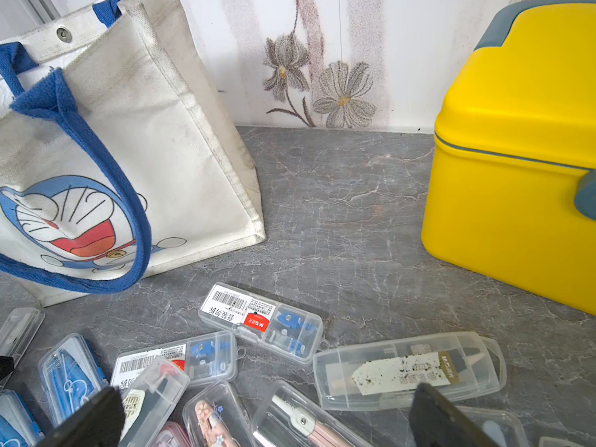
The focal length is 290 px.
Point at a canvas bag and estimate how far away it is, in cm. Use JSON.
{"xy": [93, 187], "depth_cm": 23.5}
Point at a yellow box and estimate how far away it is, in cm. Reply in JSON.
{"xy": [551, 123], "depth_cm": 15.5}
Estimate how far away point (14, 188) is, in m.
0.206
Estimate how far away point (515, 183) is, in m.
0.182
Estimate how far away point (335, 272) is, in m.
0.309
